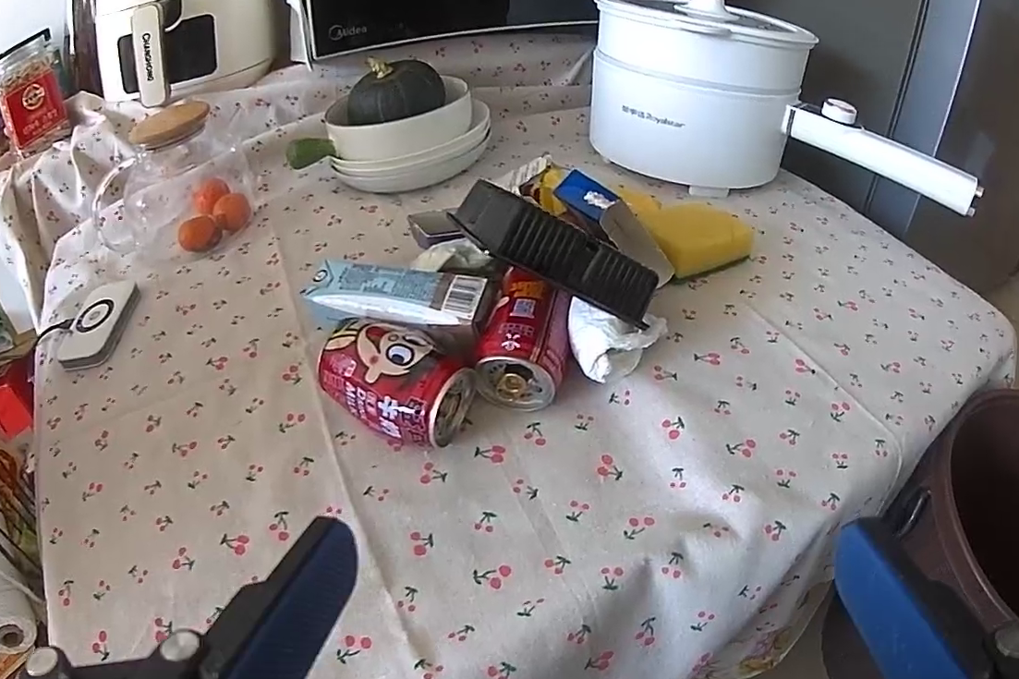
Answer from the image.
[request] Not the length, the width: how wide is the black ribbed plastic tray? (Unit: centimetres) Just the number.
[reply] 3.2
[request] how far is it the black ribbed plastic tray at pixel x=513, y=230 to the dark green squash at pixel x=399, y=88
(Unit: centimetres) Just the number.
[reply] 31.3
